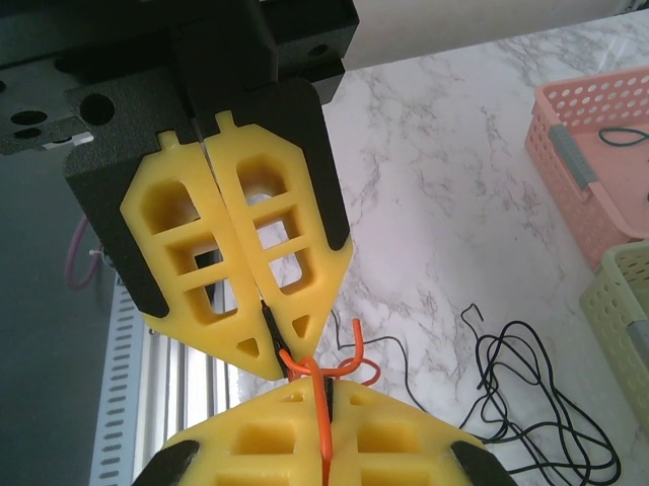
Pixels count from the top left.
Operator: How much distance lies between the point at [607, 415] and the point at [334, 218], point to point (centimetres)?
Robot: Looks like 37.1 cm.
Operator: Along the camera's depth axis, how much farther is the point at [607, 415] than the point at [334, 218] (centimetres)?
Robot: Depth difference is 24.0 cm.
Operator: What's the depth to the point at [357, 184] (centimetres)?
Robot: Maybe 50.4 cm.
Operator: Need depth of the point at [648, 174] from the camera. [centimetres]
Robot: 45.7 cm from the camera.
Operator: What depth would a depth sensor at the camera report for the point at [601, 117] (centimetres)?
Robot: 48.5 cm.
Operator: Tell me the distance from the camera to the point at [599, 407]. [centimetres]
Robot: About 34.1 cm.
Operator: What's the camera's distance to the point at [627, 250] (centimetres)?
Robot: The depth is 32.8 cm.
Operator: What is the direct line distance between the point at [601, 117] and the point at [648, 174] (centimetres)?
Robot: Roughly 8.7 cm.
